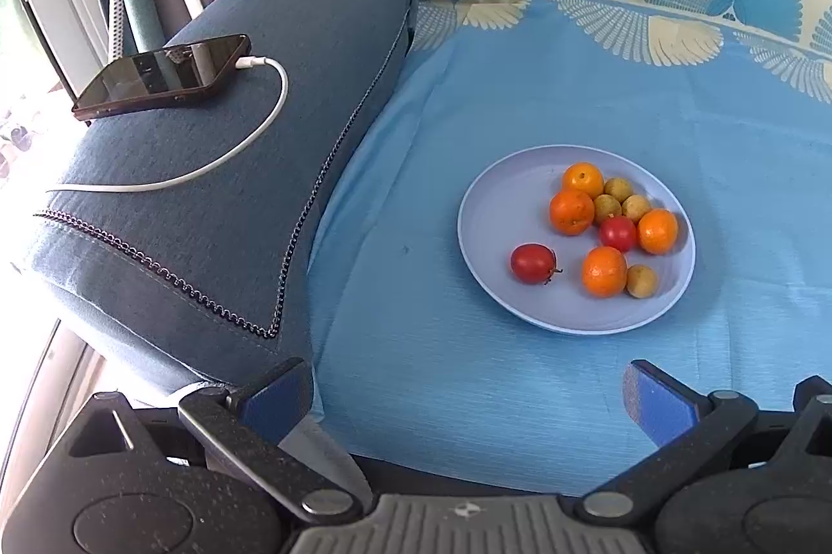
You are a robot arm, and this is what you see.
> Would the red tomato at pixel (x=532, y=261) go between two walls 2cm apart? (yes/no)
no
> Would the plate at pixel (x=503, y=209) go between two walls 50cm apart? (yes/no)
yes
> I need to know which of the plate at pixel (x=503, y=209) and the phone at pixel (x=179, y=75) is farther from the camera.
the plate
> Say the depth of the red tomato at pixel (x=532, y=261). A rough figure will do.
about 36cm
